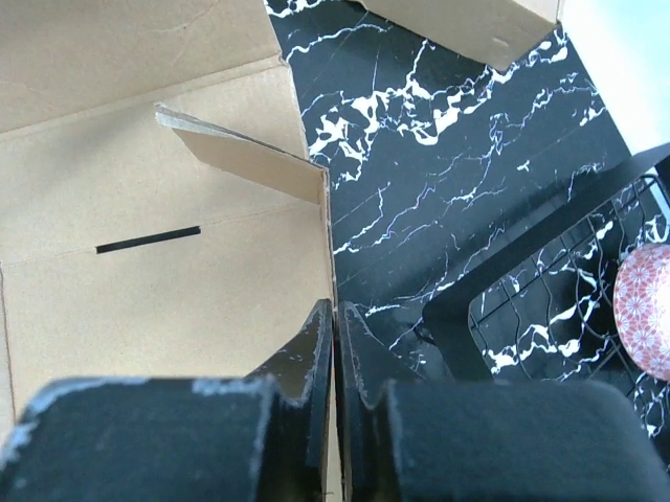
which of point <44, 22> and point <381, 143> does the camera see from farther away point <381, 143>
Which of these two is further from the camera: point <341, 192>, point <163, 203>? point <341, 192>
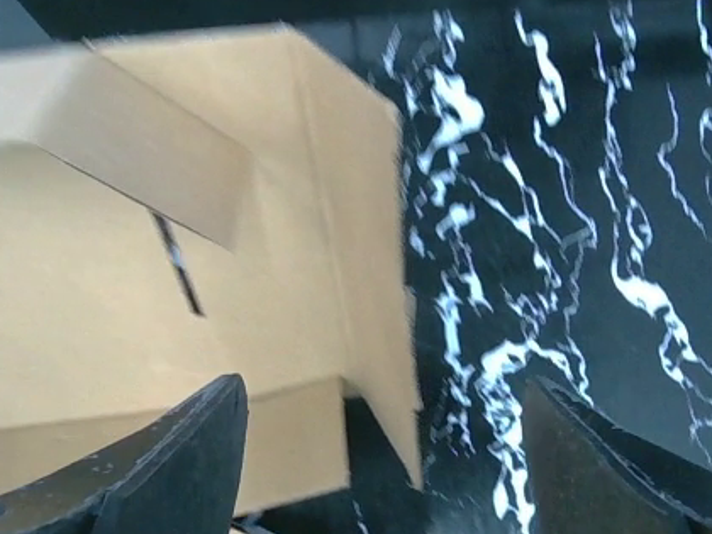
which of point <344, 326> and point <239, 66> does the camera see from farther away point <344, 326>
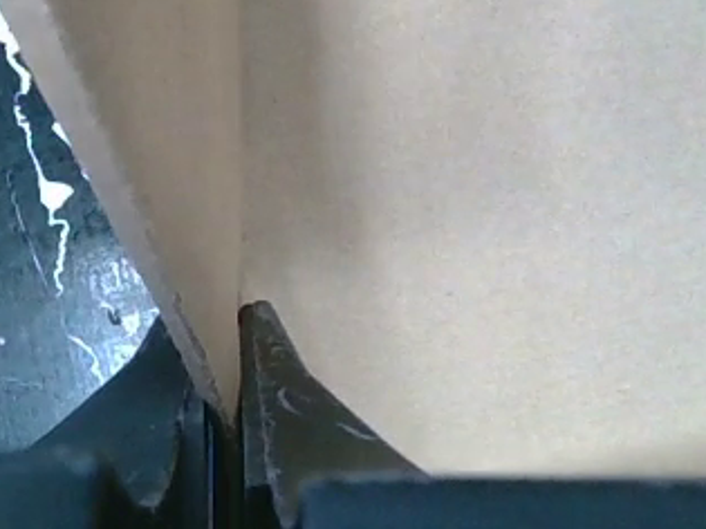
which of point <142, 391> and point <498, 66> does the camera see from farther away point <498, 66>
